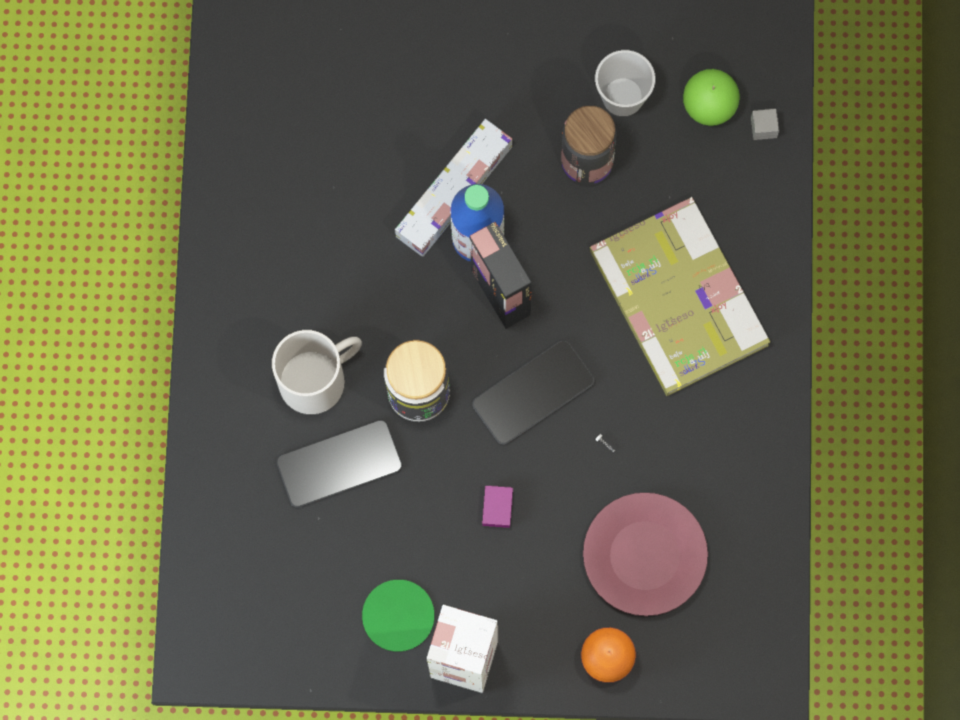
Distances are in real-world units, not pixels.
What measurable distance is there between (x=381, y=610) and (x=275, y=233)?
53.5 cm

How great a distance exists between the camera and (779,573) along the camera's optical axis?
3.81 meters

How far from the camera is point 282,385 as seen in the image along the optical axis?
3.76 metres

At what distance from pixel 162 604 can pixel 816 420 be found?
1315 mm

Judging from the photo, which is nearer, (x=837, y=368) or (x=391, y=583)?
(x=391, y=583)

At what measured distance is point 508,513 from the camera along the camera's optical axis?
150.00 inches

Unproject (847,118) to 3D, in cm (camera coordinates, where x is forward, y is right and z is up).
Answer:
(479.3, 60.7, 39.9)

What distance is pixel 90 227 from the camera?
4.76 metres

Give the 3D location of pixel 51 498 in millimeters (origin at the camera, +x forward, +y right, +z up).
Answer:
(4658, -688, -222)

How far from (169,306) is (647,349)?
3.739 ft

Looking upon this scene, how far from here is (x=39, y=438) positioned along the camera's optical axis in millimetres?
4681

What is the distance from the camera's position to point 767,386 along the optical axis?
152.17 inches

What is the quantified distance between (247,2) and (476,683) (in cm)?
100.5

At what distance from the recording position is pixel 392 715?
4.57m

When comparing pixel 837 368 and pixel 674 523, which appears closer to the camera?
pixel 674 523

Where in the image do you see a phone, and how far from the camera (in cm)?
[339, 463], 383.8 cm

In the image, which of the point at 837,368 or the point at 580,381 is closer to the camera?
the point at 580,381

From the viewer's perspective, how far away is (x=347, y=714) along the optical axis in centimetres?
457.4
